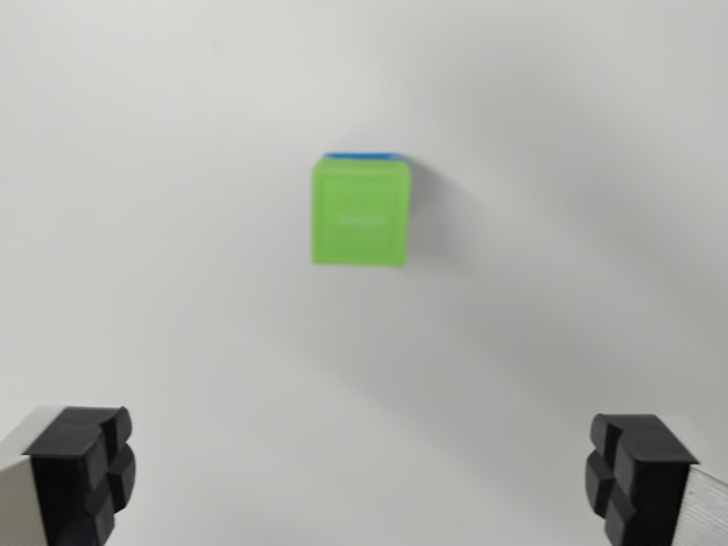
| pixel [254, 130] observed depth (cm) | 41.3 |
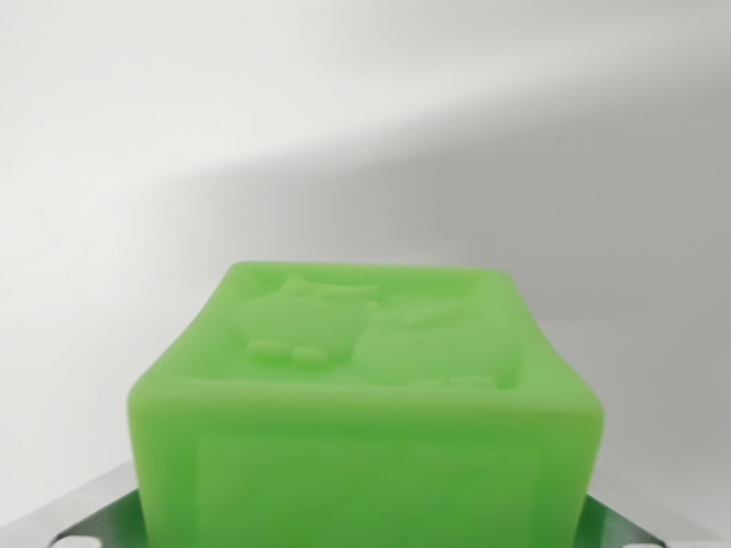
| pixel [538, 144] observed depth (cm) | 17.6 |
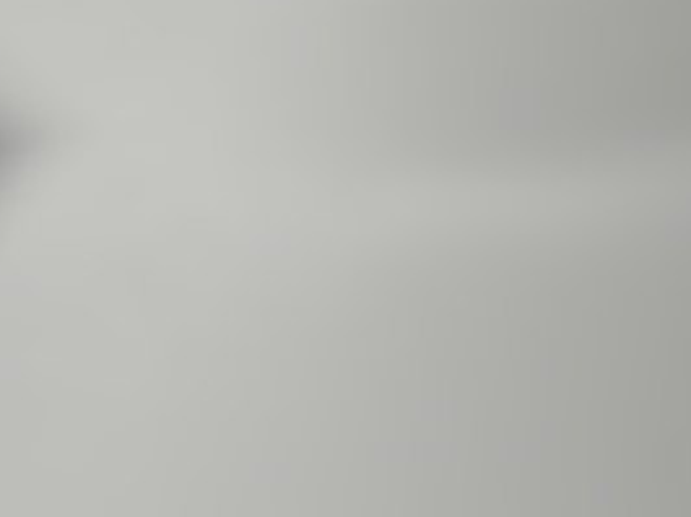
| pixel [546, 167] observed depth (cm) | 32.6 |
